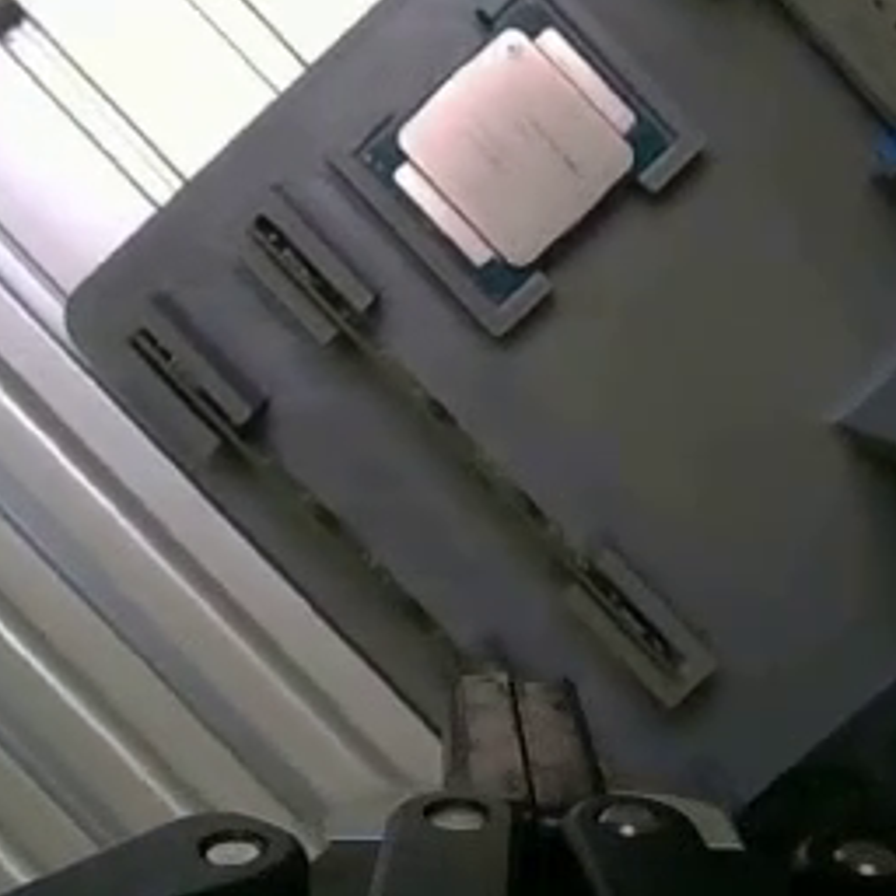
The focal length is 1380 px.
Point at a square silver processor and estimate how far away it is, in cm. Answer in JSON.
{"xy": [516, 145], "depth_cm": 30.4}
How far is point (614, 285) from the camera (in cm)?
31.9
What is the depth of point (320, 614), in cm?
33.3
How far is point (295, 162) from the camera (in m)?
0.32
